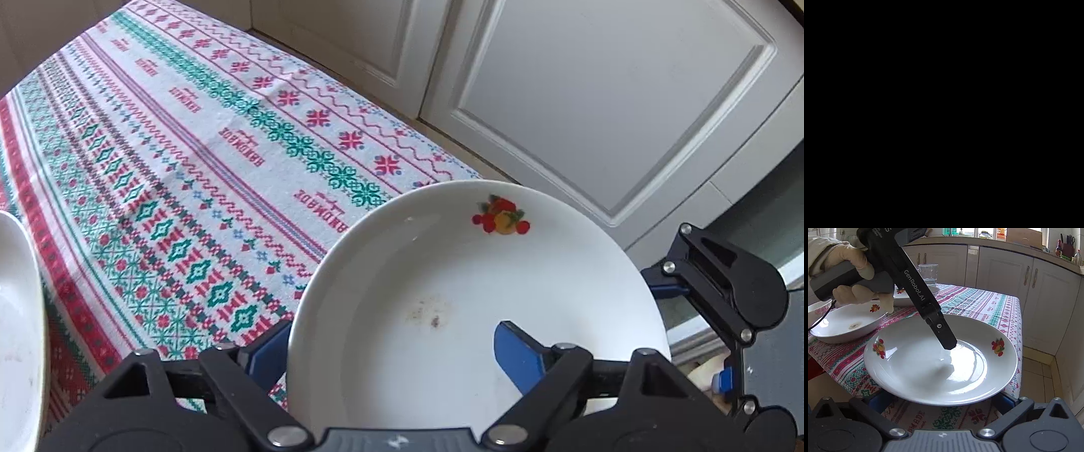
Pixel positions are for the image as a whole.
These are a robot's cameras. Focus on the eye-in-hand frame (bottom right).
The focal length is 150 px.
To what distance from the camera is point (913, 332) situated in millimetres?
211

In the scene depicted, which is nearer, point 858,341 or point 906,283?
point 906,283

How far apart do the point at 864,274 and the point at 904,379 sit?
0.131m

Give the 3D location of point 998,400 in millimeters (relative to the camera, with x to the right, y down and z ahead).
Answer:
(43, 48, 111)

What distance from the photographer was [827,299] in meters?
0.163

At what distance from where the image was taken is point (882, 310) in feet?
1.031

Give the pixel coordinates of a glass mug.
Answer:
(928, 273)

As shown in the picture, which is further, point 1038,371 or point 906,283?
point 1038,371

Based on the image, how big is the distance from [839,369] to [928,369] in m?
0.132

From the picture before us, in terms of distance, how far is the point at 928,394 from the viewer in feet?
0.449

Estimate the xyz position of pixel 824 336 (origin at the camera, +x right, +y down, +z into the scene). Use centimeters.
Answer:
(-19.1, -1.0, 18.6)

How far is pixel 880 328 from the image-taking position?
28.2 centimetres

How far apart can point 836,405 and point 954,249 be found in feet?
3.841

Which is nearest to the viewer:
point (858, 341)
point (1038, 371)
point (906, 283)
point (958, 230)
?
point (906, 283)

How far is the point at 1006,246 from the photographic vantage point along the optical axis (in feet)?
2.625

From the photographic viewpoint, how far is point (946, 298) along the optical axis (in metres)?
0.467

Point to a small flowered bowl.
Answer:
(812,313)

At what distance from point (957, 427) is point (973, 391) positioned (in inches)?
1.47

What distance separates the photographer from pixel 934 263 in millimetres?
1104
